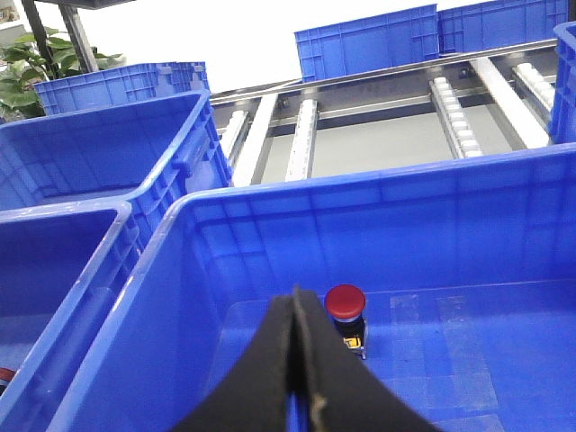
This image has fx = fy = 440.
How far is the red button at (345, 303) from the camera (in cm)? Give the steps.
Physical span ≈ 3.5 cm
Opposite edges: (345, 284), (345, 319)
Apparent span = 319 − 284 = 35 px
Depth = focal length × physical span ÷ apparent span = 440 × 3.5 ÷ 35 = 44.0 cm
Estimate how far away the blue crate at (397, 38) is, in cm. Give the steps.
Physical span ≈ 41.9 cm
Opposite edges: (299, 57), (436, 31)
Apparent span = √((436 − 299)² + (57 − 31)²) = 139 px
Depth = focal length × physical span ÷ apparent span = 440 × 41.9 ÷ 139 = 132.6 cm
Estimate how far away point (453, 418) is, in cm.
38.9
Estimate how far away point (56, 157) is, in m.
0.85
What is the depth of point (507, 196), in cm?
42.1
